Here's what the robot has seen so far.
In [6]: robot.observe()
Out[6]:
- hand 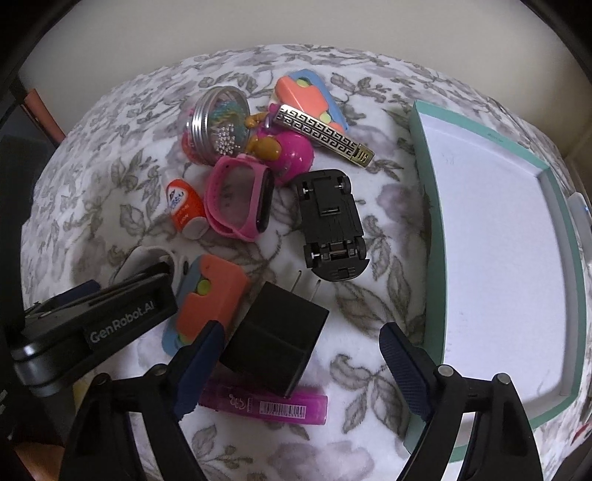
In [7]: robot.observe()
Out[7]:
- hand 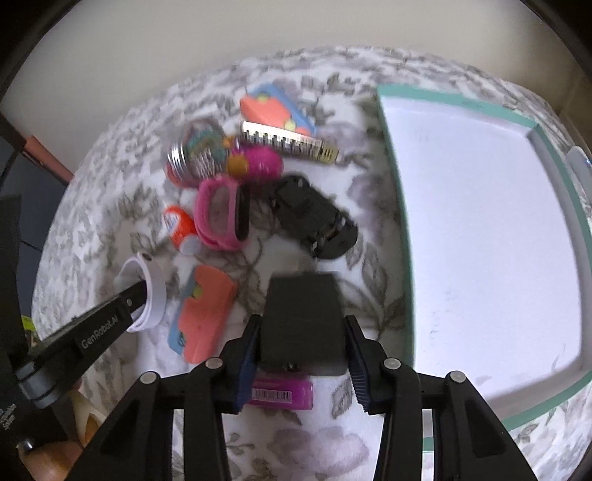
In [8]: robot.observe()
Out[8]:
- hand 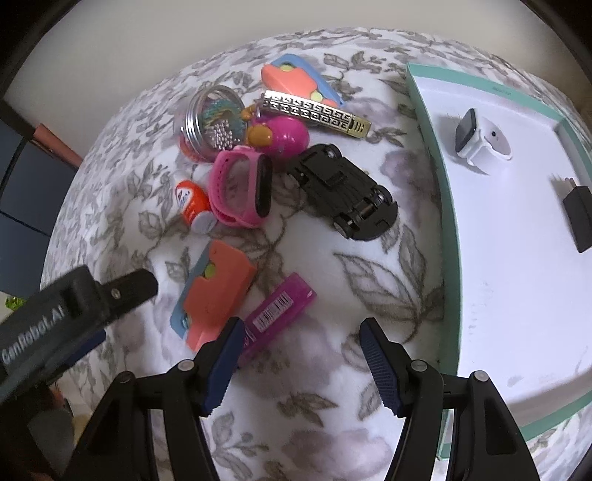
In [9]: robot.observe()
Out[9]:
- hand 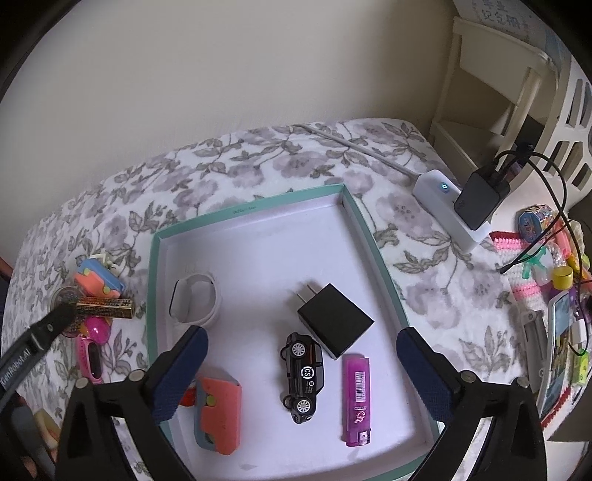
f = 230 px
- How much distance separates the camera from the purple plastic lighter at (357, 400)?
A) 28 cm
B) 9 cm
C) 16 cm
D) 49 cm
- C)
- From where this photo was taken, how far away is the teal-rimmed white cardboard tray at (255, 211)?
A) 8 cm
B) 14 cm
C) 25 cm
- C)
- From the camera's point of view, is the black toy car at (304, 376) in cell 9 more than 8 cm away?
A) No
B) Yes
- B)
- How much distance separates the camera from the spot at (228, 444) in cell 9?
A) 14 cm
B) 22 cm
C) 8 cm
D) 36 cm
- A)
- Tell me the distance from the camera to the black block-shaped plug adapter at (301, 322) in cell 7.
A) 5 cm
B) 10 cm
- B)
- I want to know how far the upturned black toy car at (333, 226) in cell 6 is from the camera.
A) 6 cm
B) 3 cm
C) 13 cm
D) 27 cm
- C)
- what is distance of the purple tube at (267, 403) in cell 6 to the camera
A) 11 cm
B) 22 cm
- A)
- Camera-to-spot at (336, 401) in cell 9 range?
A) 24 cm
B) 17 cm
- B)
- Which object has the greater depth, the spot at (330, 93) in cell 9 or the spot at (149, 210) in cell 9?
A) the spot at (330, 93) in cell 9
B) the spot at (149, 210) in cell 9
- A)
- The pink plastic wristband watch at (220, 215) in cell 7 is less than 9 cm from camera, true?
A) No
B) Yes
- A)
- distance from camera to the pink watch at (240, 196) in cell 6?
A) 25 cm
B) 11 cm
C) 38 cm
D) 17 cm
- D)
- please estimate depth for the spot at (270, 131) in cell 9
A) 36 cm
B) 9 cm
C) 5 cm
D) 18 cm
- A)
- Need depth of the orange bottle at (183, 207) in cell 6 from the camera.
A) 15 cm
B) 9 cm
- A)
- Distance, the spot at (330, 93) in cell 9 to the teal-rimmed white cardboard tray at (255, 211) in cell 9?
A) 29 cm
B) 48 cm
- A)
